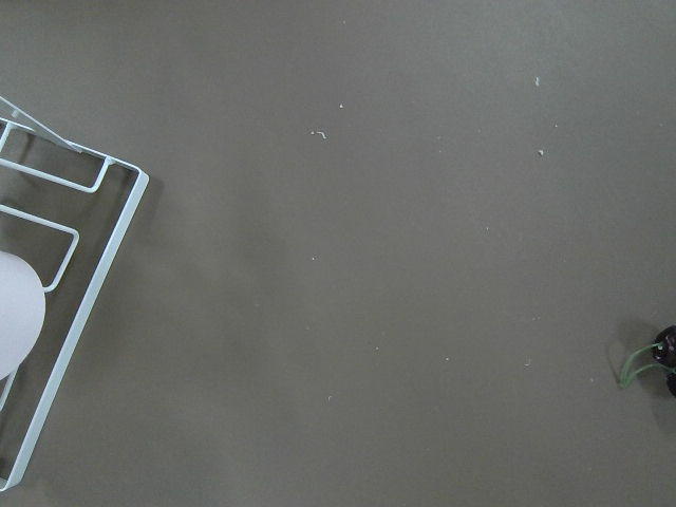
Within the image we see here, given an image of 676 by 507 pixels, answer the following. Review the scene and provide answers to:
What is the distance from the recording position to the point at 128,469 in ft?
1.049

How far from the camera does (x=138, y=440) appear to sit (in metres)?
0.323

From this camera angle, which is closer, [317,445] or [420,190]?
[317,445]

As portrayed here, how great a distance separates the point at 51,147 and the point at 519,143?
338 millimetres

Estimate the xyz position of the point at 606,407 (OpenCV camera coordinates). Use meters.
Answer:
(0.179, 0.101, 0.328)

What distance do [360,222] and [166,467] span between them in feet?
0.682

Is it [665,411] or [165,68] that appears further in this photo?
[165,68]

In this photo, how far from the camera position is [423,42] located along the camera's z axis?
368 millimetres

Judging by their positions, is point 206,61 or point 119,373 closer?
point 119,373

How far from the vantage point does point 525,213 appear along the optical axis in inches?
13.69

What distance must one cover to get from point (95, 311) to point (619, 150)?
1.271 feet

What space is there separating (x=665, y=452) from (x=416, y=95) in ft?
0.976

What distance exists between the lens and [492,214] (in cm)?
34.7

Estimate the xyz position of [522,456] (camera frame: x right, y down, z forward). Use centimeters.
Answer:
(12.1, 13.2, 32.2)

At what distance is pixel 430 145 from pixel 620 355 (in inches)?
7.67

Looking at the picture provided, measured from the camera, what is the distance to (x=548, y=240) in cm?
34.5

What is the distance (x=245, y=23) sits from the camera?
0.369 meters

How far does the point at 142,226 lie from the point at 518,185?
26.8 cm

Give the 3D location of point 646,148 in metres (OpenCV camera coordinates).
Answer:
(0.224, -0.079, 0.356)

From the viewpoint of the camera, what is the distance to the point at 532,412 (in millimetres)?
327

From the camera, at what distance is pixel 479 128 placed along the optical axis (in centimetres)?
35.7
